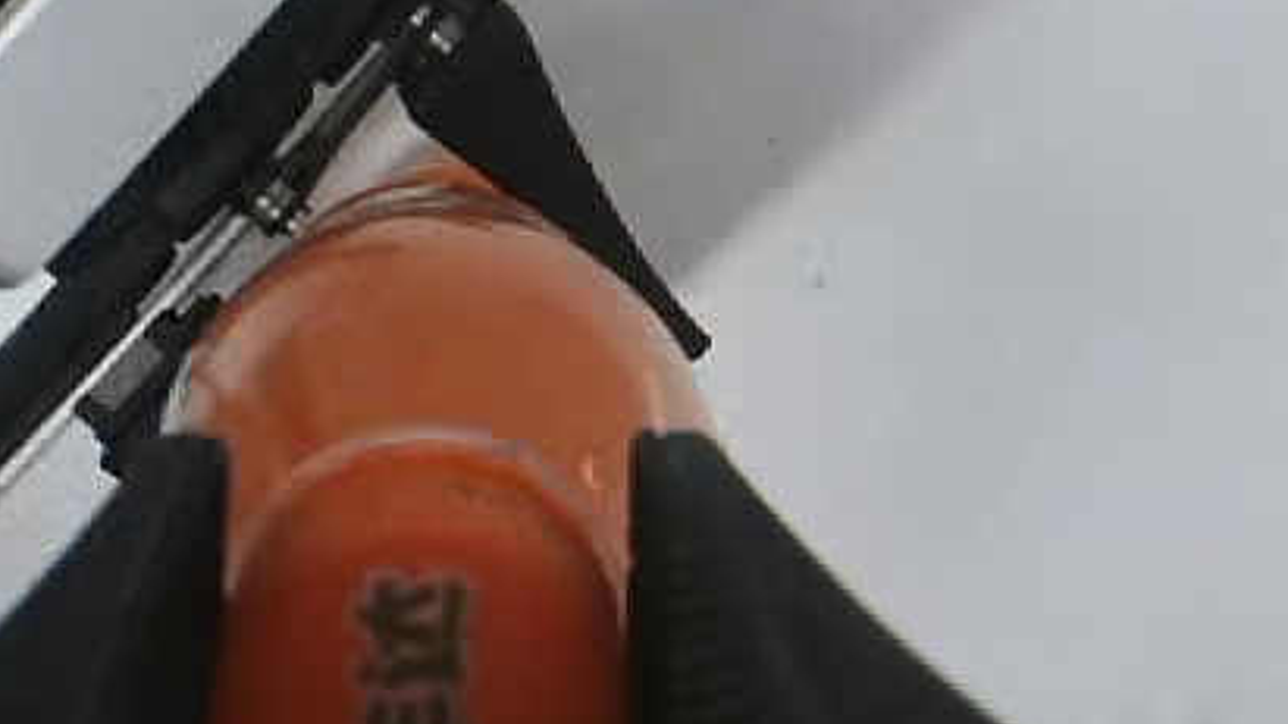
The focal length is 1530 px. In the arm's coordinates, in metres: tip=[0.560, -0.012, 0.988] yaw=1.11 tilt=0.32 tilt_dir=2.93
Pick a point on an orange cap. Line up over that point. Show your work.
Orange cap: pixel (418, 703)
Spot straight below the gripper: (434, 556)
Error right in the image ≈ 0.000 m
Error up in the image ≈ -0.004 m
Image right, in the arm's axes = (cos(yaw), sin(yaw)) = (cos(1.11), sin(1.11)) = (0.445, 0.896)
Image up, in the arm's axes = (-sin(yaw), cos(yaw)) = (-0.896, 0.445)
Move = error right × image right + error up × image up = 0.000 × (0.445, 0.896) + (-0.004) × (-0.896, 0.445) = (0.004, -0.002) m
Goal = tip + move = (0.560, -0.012) + (0.004, -0.002) = (0.564, -0.014) m
Length of the move = √(0.004² + (-0.002)²) = 0.004 m
Already lined up (within 0.02 m)? 0.004 < 0.02, so yes
